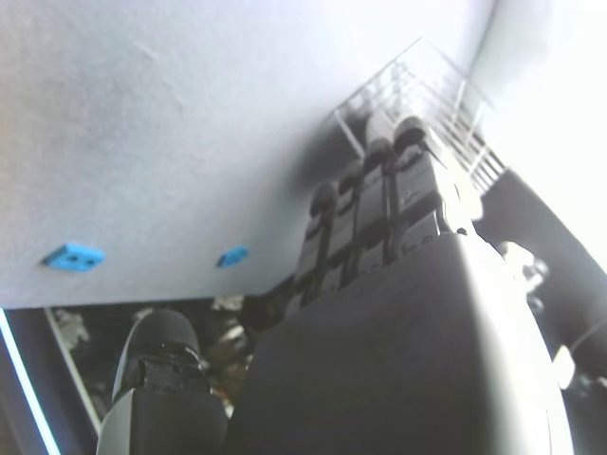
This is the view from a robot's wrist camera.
The front-to-back separation from the surface at (272, 76) back to the surface at (512, 81) is 0.183 m.
From the camera's viewpoint, the farther of the surface at (6, 202) and the surface at (226, 263) is the surface at (226, 263).
The surface at (318, 53) is at a depth of 0.268 m.
Between the surface at (258, 86) and the surface at (489, 44), the lens is nearest to the surface at (258, 86).
The real-world distance between the surface at (272, 76) and the surface at (318, 53) is approximately 0.046 m.
